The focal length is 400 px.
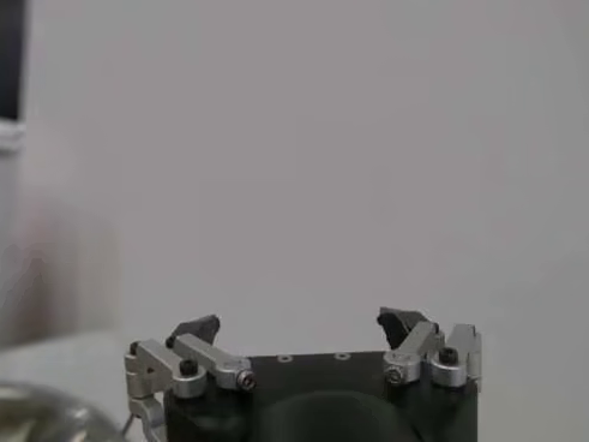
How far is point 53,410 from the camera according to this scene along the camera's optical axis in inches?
14.14

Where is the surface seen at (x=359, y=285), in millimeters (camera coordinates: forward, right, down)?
(438, 71, 71)

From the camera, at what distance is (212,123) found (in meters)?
0.60

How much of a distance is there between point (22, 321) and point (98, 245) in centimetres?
46.4

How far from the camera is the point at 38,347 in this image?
0.72 meters

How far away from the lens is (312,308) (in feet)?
1.58

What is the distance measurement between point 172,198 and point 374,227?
1.264 ft

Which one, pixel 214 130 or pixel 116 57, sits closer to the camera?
pixel 214 130

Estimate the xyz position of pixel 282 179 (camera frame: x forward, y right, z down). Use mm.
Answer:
(515, -16, -54)

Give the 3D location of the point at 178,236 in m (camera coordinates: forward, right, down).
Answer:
(0.661, -0.197, 0.025)

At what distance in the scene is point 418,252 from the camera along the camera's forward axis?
395mm

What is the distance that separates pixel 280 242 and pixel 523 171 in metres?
0.28

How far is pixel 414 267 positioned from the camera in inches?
15.62

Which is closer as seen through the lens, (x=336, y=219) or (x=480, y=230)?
(x=480, y=230)

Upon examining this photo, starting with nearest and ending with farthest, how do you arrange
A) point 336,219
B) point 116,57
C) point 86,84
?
1. point 336,219
2. point 116,57
3. point 86,84

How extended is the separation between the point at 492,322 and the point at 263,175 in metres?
0.32

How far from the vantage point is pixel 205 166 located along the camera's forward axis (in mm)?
614

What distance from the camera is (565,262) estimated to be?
32.3 centimetres

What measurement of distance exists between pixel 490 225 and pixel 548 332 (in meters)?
0.10

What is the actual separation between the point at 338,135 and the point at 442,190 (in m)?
0.14

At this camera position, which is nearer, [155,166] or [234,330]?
[234,330]

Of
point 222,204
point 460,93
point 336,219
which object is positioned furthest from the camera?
point 222,204

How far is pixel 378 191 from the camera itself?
426 millimetres
